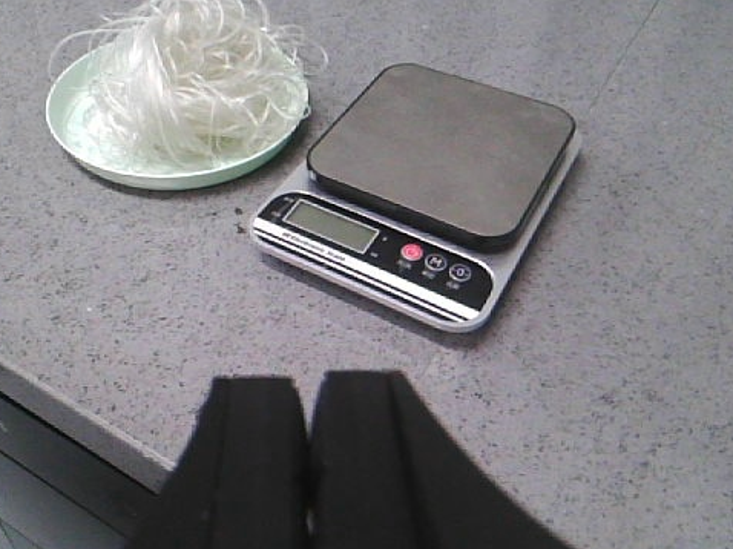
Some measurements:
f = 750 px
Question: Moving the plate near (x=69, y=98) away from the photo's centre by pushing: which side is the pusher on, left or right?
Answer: right

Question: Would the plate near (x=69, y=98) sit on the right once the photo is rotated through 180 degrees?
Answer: yes

